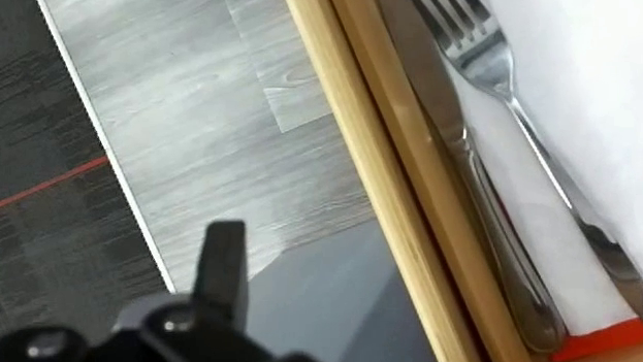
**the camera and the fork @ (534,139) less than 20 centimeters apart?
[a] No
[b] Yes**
a

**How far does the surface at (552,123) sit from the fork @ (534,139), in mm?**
11 millimeters.

